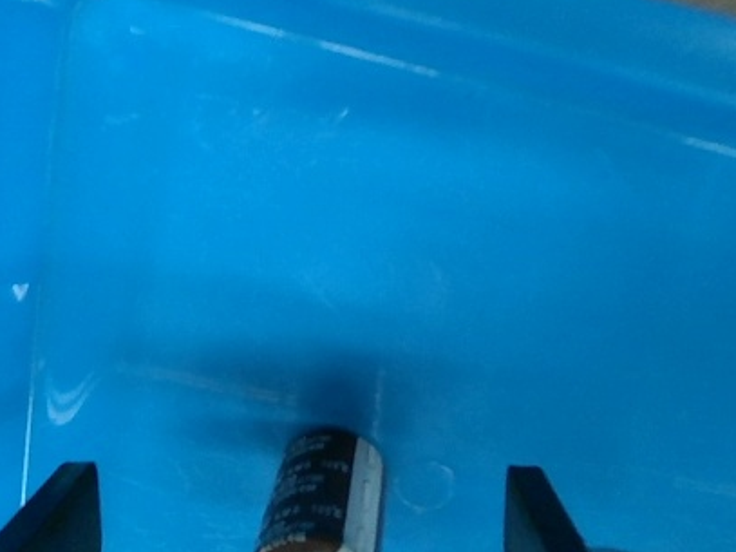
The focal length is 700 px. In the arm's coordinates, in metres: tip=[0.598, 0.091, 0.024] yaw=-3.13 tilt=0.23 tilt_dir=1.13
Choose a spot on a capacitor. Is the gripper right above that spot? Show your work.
Capacitor: pixel (324, 532)
Where the gripper would land: (301, 506)
Error right in the picture ≈ 0.007 m
Error up in the picture ≈ 0.001 m
Picture right, in the arm's axes = (cos(yaw), sin(yaw)) = (cos(-3.13), sin(-3.13)) = (-1.000, -0.012)
Picture up, in the arm's axes = (-sin(yaw), cos(yaw)) = (0.012, -1.000)
Move = error right * picture right + error up * picture up = 0.007 * (-1.000, -0.012) + 0.001 * (0.012, -1.000) = (-0.007, -0.001) m
Goal = tip + move = (0.598, 0.091) + (-0.007, -0.001) = (0.591, 0.090) m
Length of the move = sqrt((-0.007)^2 + (-0.001)^2) = 0.007 m
Lined up (within 0.02 m)? 0.007 < 0.02, so yes
